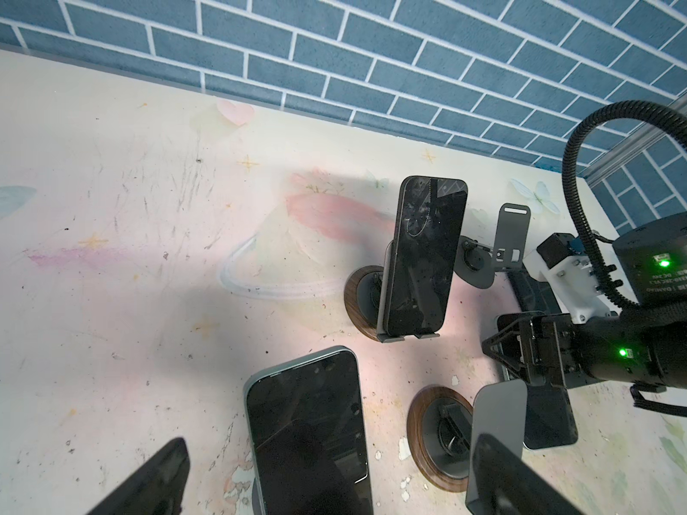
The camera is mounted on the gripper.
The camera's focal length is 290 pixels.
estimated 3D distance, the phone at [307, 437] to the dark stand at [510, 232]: 362 mm
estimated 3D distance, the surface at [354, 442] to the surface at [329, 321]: 156 mm
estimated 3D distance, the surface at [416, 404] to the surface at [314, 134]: 394 mm
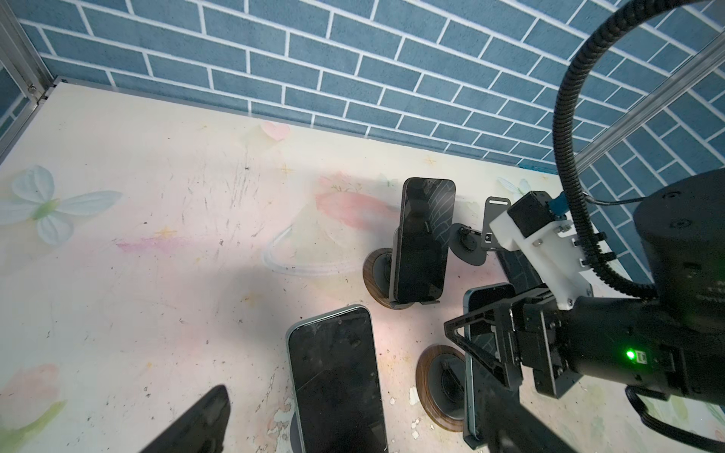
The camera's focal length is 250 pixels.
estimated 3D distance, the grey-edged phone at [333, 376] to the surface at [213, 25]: 498 mm
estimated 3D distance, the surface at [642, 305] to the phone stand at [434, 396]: 229 mm
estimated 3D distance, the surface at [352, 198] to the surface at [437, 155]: 278 mm
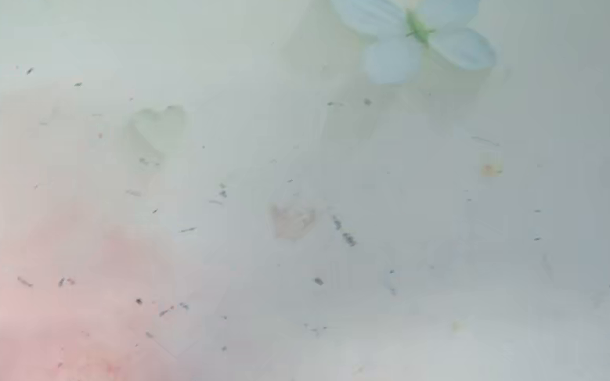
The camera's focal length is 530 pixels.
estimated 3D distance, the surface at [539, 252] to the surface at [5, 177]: 332 mm
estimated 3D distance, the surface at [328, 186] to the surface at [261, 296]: 82 mm
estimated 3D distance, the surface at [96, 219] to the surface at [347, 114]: 177 mm
